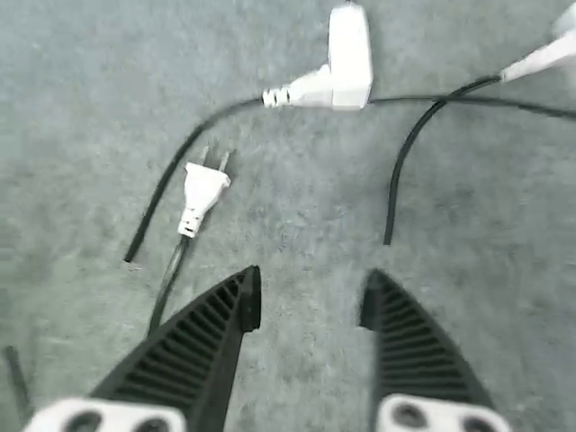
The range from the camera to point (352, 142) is 0.245 meters.
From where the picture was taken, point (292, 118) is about 0.251 meters away.
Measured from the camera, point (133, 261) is 0.237 meters away.
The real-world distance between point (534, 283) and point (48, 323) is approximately 0.271 meters.
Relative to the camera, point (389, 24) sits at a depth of 0.261 meters.
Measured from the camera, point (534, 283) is 0.221 meters away.
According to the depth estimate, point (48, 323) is 0.232 meters from the camera.
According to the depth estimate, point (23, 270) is 0.240 meters from the camera.
